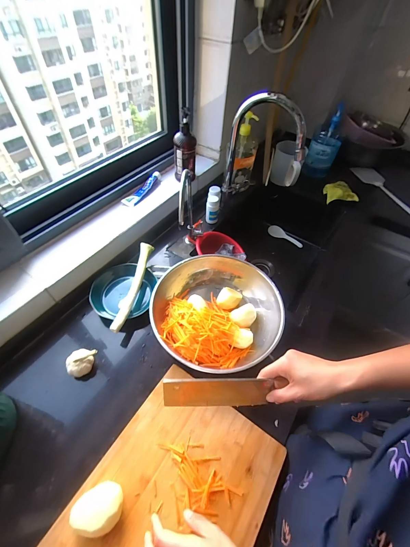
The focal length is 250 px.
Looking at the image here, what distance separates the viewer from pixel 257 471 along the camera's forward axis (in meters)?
0.432

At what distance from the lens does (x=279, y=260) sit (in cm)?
107.8

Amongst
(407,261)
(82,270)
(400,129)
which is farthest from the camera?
(400,129)

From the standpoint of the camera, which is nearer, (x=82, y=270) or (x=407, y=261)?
(x=82, y=270)

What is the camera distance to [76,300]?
640mm

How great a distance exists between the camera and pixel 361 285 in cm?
106.1

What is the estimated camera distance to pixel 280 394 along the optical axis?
0.386 m

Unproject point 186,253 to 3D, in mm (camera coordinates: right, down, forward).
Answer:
(-58, -62, 774)

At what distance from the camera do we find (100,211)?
72.2 cm

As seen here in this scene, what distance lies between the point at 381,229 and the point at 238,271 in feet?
2.442

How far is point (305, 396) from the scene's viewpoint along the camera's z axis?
1.190 ft

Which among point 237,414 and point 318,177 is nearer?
point 237,414

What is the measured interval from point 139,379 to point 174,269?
0.272 m

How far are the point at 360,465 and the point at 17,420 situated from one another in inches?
22.58

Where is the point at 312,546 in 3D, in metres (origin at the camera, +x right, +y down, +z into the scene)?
(0.129, 0.328, 0.297)

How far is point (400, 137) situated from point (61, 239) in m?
1.483

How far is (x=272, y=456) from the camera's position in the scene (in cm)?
44.5

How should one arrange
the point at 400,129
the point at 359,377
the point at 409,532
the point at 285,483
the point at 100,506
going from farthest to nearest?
1. the point at 400,129
2. the point at 285,483
3. the point at 100,506
4. the point at 359,377
5. the point at 409,532

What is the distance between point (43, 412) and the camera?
1.624ft

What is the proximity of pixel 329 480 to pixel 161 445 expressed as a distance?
27.6cm

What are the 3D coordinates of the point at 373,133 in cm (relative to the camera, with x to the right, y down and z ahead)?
(77.1, -64.1, 113.0)

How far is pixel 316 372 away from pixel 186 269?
1.330 feet

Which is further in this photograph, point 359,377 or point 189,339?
point 189,339
